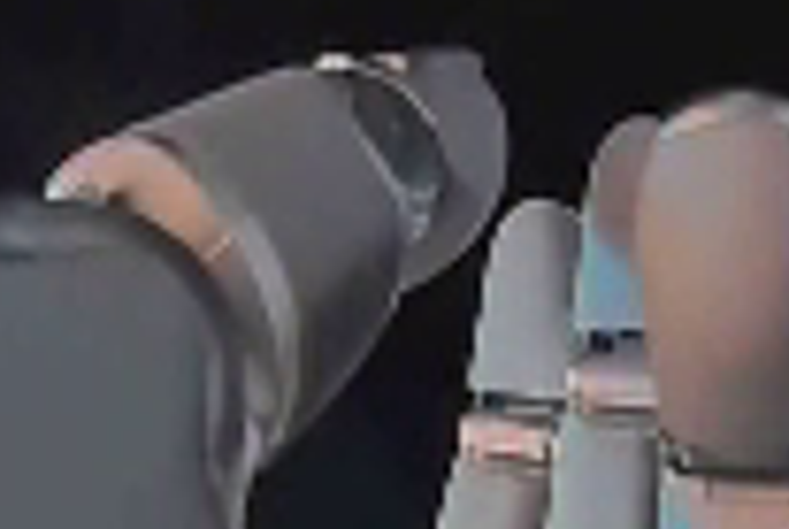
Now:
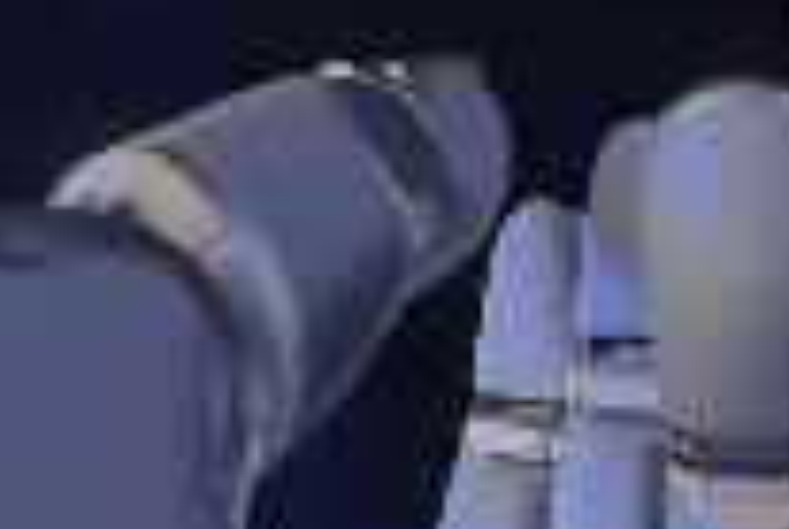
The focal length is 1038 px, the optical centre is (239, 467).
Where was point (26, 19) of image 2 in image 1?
out of view
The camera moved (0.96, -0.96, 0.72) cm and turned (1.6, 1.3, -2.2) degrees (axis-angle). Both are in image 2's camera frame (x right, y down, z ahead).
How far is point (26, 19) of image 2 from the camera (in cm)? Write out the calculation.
Same point in image 1: out of view, so can't triangulate
Estimated depth ≈ 91.9 cm
